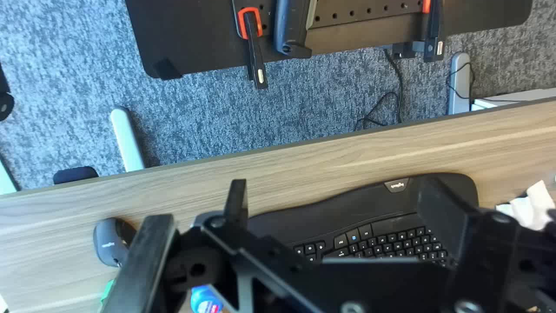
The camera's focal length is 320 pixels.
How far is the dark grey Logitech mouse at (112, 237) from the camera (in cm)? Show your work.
Real size ≈ 7.8 cm
Edge pixels: (103, 262), (119, 219)
Size in the image = √((119 − 103)² + (262 − 219)²) = 46 px
Depth = focal length × real size ÷ size in the image = 320 × 7.8 ÷ 46 = 54.3 cm
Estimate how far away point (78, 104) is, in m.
1.153
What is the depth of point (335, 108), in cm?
129.6
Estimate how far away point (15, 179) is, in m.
1.222
